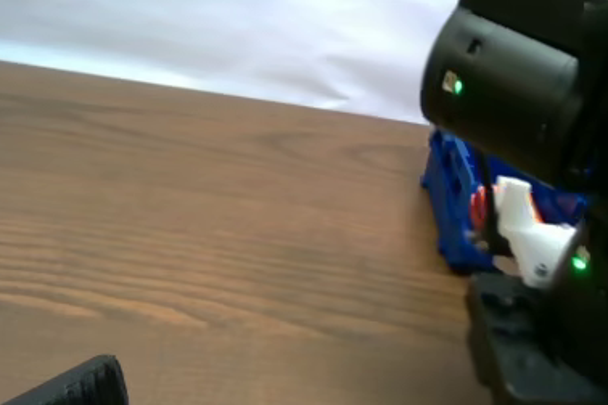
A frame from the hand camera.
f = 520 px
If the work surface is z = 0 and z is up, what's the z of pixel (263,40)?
7.0 centimetres.
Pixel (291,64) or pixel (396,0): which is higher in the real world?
Pixel (396,0).
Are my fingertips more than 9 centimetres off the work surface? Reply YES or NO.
YES.
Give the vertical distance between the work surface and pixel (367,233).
0.0 centimetres.
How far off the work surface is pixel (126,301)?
0.0 centimetres.
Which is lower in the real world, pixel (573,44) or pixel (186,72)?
Pixel (186,72).
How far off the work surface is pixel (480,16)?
21.2 centimetres.
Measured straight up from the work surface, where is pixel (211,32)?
6.9 centimetres.
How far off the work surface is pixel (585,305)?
13.2 centimetres.
